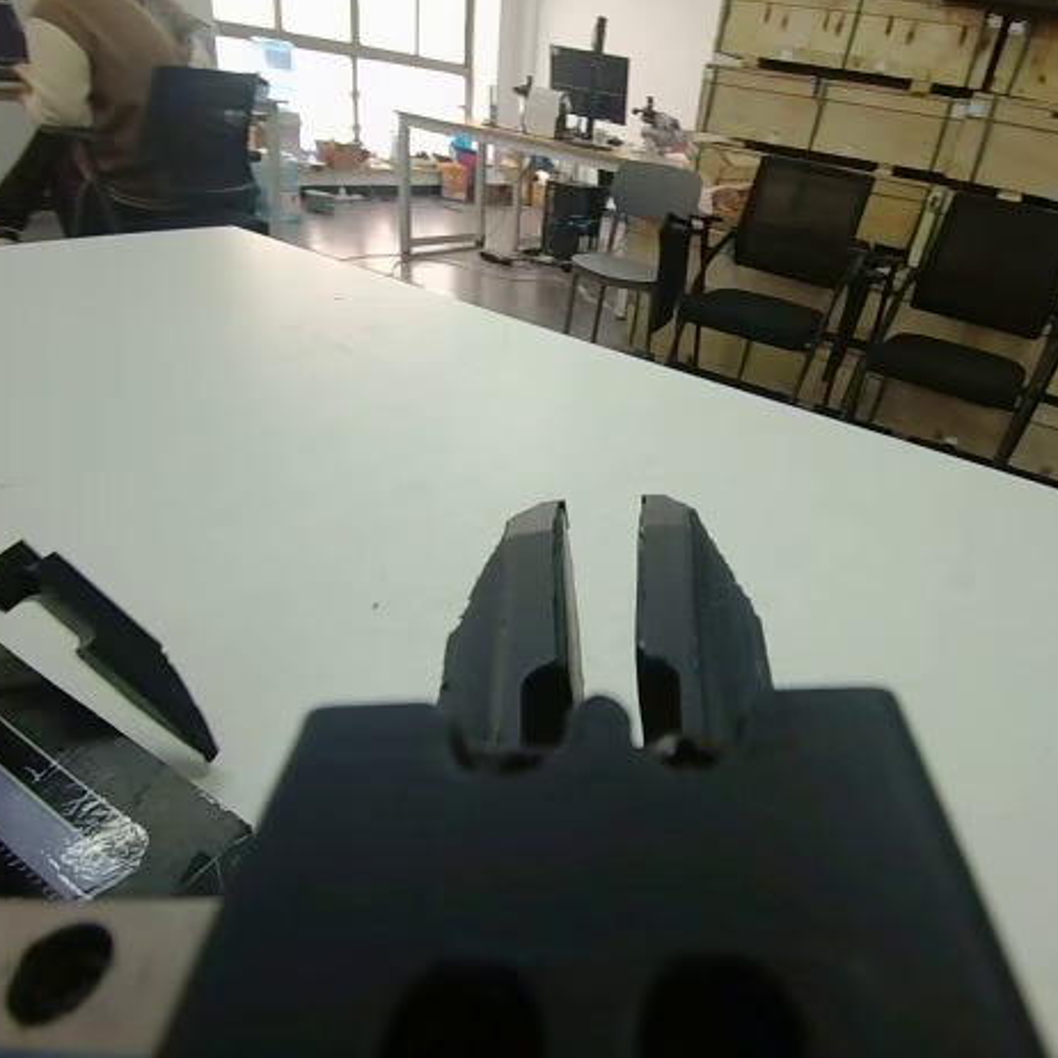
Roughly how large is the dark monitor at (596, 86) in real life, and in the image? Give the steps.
True size ≈ 47.1 cm
Endpoints: (552, 79), (627, 91)
Size in pixels = sqrt((627 - 552)^2 + (91 - 79)^2) = 76 px
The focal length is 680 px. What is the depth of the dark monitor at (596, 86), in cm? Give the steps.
Depth = focal length * true size / size in pixels = 680 * 47.1 / 76 = 421.4 cm
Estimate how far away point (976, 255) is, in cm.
238.8
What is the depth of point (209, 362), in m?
0.502
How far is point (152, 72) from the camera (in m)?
1.897
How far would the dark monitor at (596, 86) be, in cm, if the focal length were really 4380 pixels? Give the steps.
Depth = focal length * true size / size in pixels = 4380 * 47.1 / 76 = 2714.4 cm
